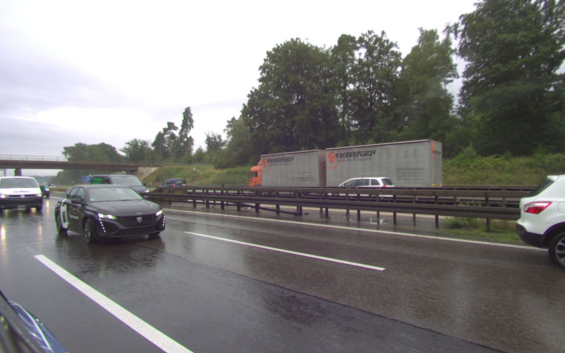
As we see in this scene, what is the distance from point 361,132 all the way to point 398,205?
42.9 meters

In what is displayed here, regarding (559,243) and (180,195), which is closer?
(559,243)

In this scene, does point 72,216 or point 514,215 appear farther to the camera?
point 72,216

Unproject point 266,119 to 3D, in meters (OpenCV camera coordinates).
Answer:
(-3.22, -10.90, 59.74)

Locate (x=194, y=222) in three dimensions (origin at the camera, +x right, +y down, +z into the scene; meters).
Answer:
(-3.32, 1.69, 11.47)

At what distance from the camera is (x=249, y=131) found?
7252 cm

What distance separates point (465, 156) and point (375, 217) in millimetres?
11118

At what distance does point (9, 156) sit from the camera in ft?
205

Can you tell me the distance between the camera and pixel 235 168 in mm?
70508

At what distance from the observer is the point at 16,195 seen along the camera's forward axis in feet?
52.5

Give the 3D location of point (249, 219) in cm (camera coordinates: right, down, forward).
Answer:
(-127, 164, 1182)

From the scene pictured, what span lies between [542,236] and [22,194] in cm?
2125

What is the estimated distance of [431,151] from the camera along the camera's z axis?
66.2 ft

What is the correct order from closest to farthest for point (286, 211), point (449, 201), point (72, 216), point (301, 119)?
point (72, 216), point (449, 201), point (286, 211), point (301, 119)

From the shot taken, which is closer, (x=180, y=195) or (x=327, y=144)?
(x=180, y=195)

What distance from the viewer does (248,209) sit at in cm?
1615

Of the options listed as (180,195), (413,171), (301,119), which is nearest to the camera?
(180,195)

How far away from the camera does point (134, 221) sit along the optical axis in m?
7.78

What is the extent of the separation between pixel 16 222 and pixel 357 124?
52.4 m

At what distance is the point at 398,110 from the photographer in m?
48.1

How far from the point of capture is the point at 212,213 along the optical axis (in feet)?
47.6

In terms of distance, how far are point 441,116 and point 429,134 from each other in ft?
11.5

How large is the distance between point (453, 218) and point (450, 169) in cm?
1100
